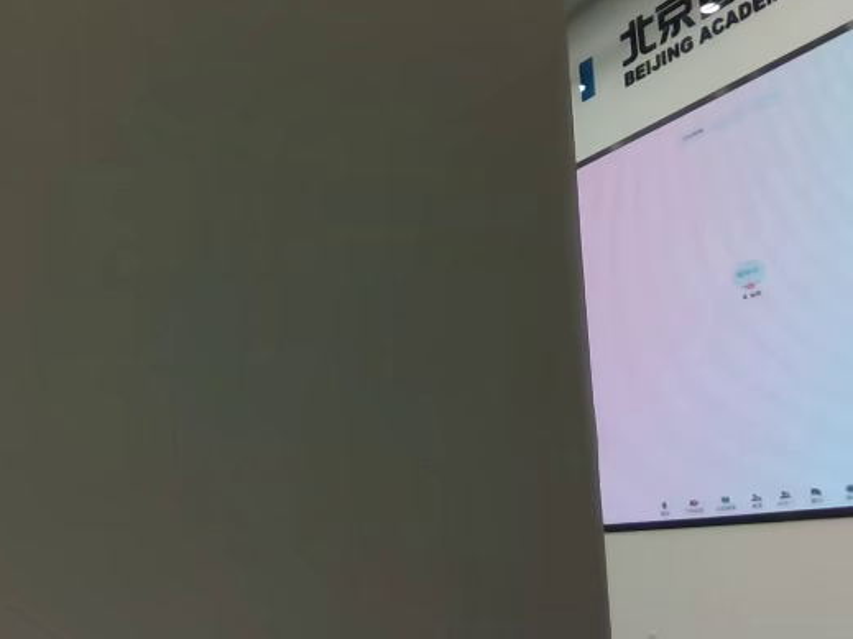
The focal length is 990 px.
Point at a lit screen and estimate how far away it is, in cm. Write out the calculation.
Position in the image: (720, 298)
Opposite edges: (715, 101), (715, 521)
Apparent span = 521 − 101 = 420 px
True span ≈ 236.0 cm
Distance = focal length × true span ÷ apparent span = 990 × 236.0 ÷ 420 = 556.3 cm
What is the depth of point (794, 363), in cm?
513.7
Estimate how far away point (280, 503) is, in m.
0.46
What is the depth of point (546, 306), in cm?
56.1
